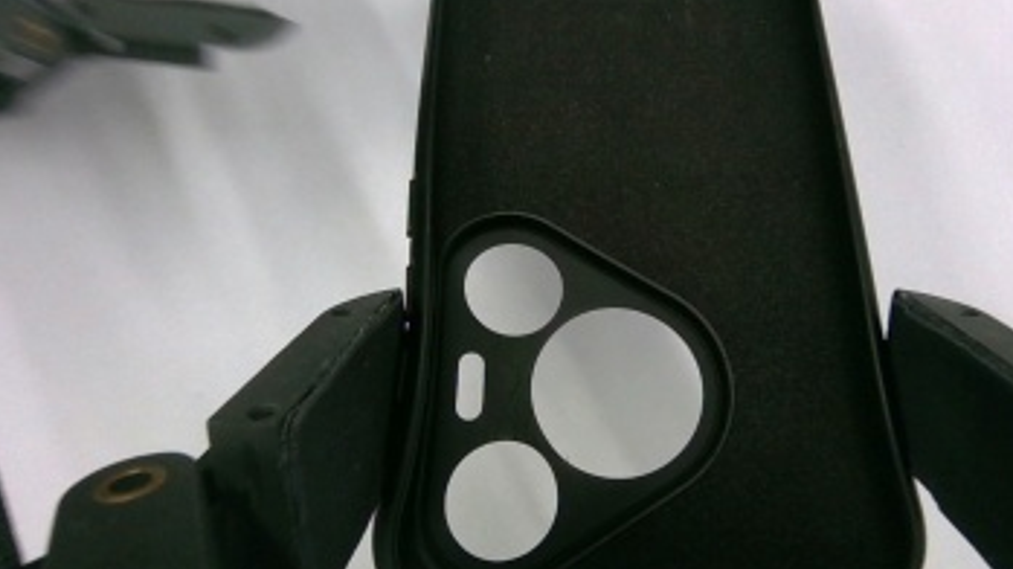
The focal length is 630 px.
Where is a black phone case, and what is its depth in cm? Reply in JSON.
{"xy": [631, 140], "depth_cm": 12.4}
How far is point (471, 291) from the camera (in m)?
0.201
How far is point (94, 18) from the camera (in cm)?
13.0
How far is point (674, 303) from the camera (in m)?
0.105
